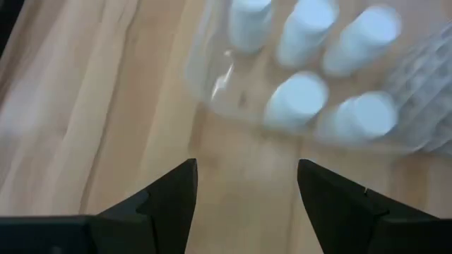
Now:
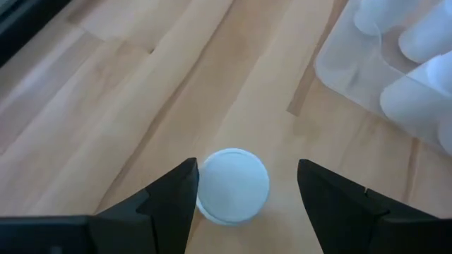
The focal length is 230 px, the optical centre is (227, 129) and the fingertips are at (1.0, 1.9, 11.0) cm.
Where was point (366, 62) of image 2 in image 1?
[251, 80]
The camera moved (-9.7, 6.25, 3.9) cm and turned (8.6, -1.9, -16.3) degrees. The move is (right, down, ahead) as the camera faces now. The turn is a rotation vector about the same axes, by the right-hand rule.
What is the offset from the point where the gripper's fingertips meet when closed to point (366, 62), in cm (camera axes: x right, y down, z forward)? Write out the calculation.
Match in image 1: (251, 80)
Lens distortion: small
Corrected for the turn = (251, 80) rotated by (-8.6, 1.9, 16.3) degrees = (266, 124)
Shift in x = 266 - 366 = -100 px
Pixels from centre = 266 - 227 = 39 px
Depth = (focal length × move right - pixels from centre × move ahead) / shift = (230 × (-9.7) - 39 × 3.9) / (-100) = (-2231 - 152.1) / (-100) = -2383.1 / (-100) = 23.8 cm
Right of the camera ≈ 14.6 cm
Down from the camera ≈ -7.0 cm
From the fingertips = (right, down, depth) - fingertips = (14.6, -7.0, 23.8) - (1.0, 1.9, 11.0) = (13.6, -8.9, 12.8) cm
Is that point where the fingertips would close? no
